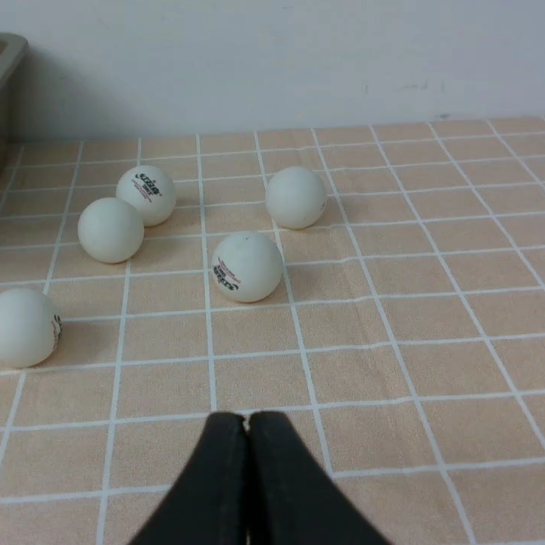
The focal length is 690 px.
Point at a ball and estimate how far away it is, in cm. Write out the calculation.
Pixel: (19, 326)
Edge pixels: (2, 292), (37, 363)
Span in the image = sqrt((37 - 2)**2 + (363 - 292)**2) = 79 px
Real span ~ 3.9 cm
Depth = focal length * real span / span in the image = 690 * 3.9 / 79 = 34.1 cm
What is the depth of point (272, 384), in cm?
33.6
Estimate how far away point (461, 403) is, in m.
0.322
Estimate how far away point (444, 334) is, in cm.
36.1
